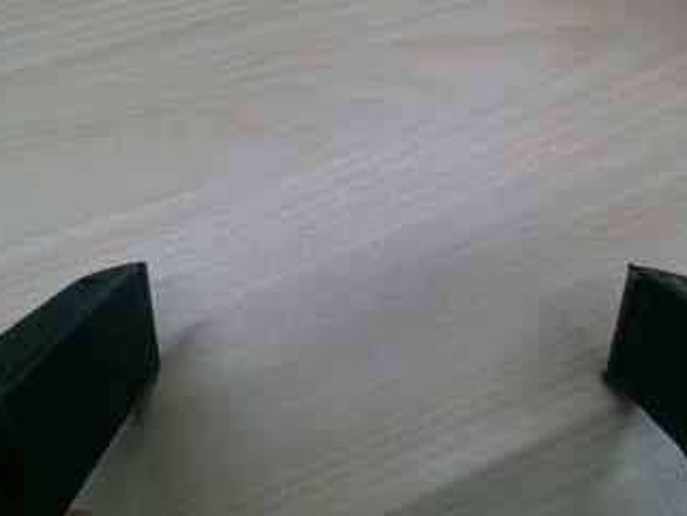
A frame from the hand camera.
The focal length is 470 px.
Operator: In the actual world, the surface at (138, 330) is how far from the surface at (604, 231)? Use a full sentence.
Robot: The surface at (604, 231) lies at a distance from the surface at (138, 330) of about 106 millimetres.
Operator: From the viewpoint of this shot, is the surface at (662, 106) under 270 millimetres away? Reply YES or NO.
Robot: YES
Operator: What is the distance between the camera and the surface at (604, 231)? Use a full sentence.
Robot: From where the picture was taken, the surface at (604, 231) is about 113 millimetres away.
Operator: Check: the surface at (351, 278) nearer than 57 millimetres to camera? Reply YES or NO.
Robot: NO
